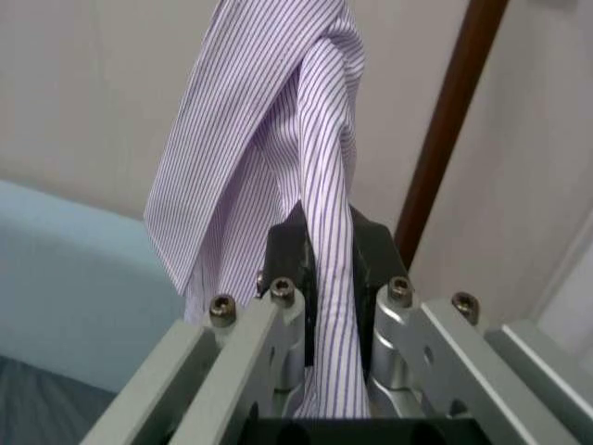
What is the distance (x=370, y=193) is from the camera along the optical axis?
24.58 inches

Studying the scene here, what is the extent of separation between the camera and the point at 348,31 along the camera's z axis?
5.31 inches

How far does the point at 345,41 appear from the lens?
137mm

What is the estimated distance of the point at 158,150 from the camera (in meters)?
0.680

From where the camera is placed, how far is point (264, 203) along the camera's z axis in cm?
16.1

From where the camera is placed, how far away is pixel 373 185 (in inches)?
24.31
